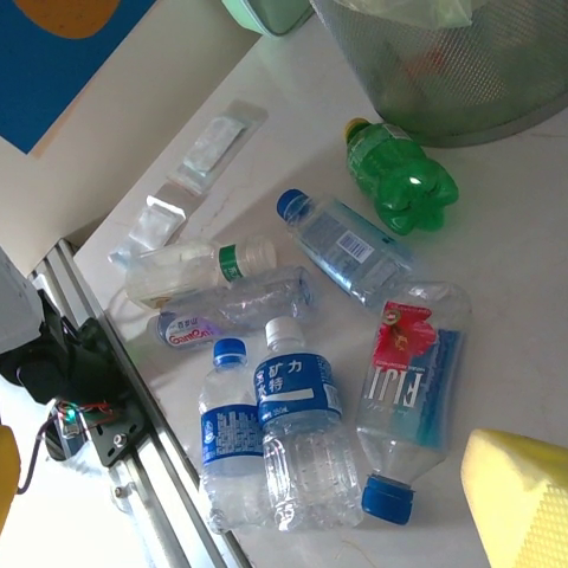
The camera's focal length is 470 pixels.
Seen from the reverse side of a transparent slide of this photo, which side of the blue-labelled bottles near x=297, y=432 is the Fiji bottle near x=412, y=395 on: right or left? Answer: left
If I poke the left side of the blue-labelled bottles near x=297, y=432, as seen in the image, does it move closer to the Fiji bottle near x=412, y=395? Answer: yes
